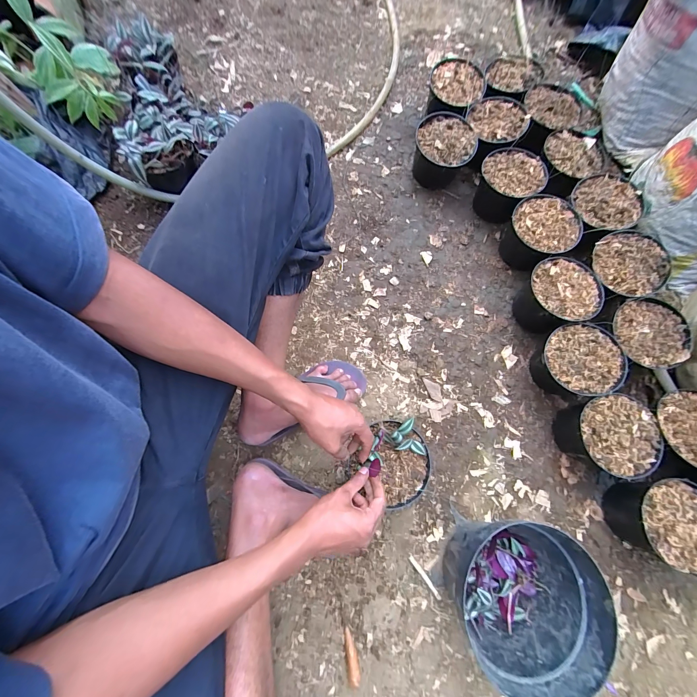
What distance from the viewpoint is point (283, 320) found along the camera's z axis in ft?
1.556

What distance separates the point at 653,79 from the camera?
2.234 ft

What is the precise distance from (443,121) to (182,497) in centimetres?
94.4

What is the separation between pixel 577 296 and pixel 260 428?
680mm

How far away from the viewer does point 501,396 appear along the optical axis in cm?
67.5

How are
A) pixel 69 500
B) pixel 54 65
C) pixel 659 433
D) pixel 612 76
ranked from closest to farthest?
pixel 69 500 → pixel 659 433 → pixel 54 65 → pixel 612 76

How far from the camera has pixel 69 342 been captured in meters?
0.255

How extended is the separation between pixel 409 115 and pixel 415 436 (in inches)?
35.92

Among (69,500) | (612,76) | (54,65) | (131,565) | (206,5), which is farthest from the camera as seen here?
(206,5)

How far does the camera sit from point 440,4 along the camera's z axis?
1008mm

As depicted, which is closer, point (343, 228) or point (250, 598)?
point (250, 598)

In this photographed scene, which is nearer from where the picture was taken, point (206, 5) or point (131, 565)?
point (131, 565)

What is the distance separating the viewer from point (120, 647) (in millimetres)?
259

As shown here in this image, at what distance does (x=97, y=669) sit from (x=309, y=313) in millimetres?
599

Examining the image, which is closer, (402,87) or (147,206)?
(147,206)

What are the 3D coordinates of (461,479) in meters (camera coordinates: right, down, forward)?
(0.235, 0.270, 0.627)

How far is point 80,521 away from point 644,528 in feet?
2.580

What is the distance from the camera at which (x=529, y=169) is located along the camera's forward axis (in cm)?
70.3

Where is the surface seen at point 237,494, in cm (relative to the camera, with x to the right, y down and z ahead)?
(-18.4, 24.1, 50.2)

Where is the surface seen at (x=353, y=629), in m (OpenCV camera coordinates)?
(0.008, 0.501, 0.540)

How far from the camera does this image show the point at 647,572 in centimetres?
57.6

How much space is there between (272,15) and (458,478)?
1502 mm

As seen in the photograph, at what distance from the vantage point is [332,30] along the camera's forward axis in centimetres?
97.8
